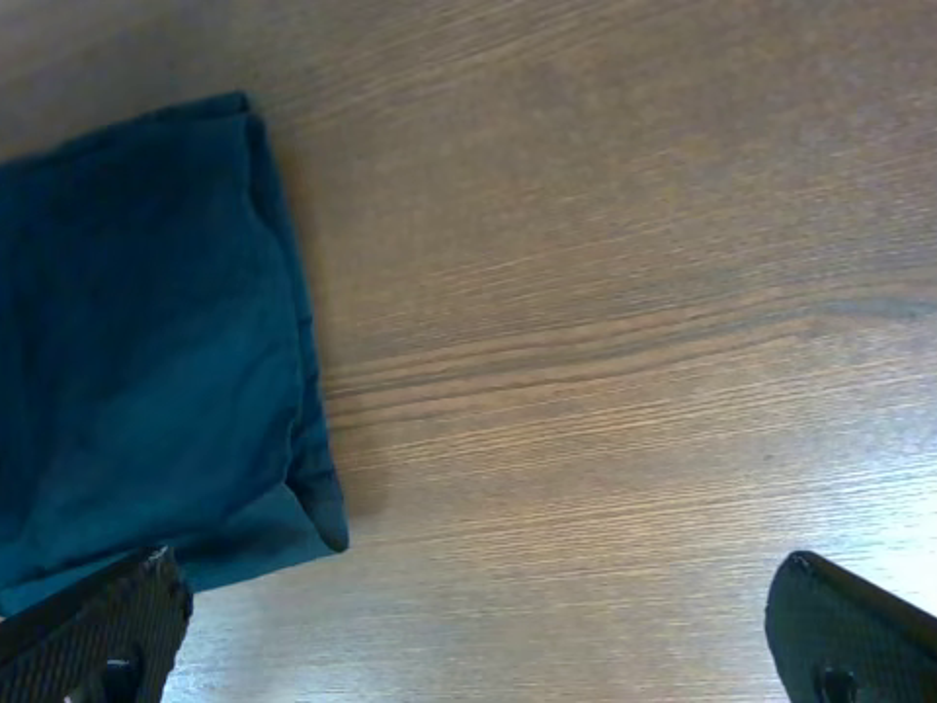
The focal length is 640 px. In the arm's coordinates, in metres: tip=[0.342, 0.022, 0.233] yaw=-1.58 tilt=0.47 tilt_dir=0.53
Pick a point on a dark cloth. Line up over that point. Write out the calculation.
Dark cloth: at (94, 420)
Where the gripper would land: (597, 405)
Offset right in the picture ~ -0.305 m
Offset up in the picture ~ -0.019 m
Picture right, in the arm's axes = (cos(yaw), sin(yaw)) = (cos(-1.58), sin(-1.58)) = (-0.009, -1.000)
Picture up, in the arm's axes = (-sin(yaw), cos(yaw)) = (1.000, -0.009)
Move = offset right * picture right + offset up * picture up = -0.305 * (-0.009, -1.000) + (-0.019) * (1.000, -0.009) = (-0.016, 0.305) m
Goal = tip + move = (0.342, 0.022) + (-0.016, 0.305) = (0.326, 0.327) m
Distance to move = sqrt((-0.016)**2 + 0.305**2) = 0.305 m
Already lined up (within 0.02 m)? 0.305 >= 0.02, so no
